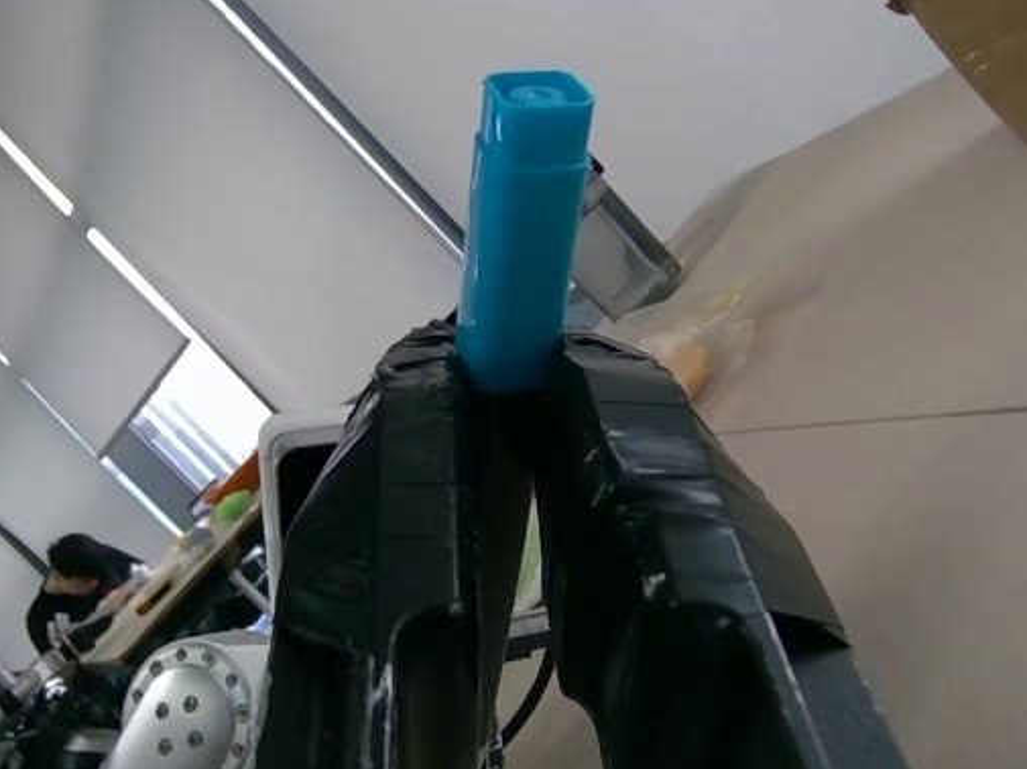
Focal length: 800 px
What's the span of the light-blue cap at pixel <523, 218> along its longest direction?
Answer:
3.2 centimeters
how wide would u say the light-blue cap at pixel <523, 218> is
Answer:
1.1 centimeters
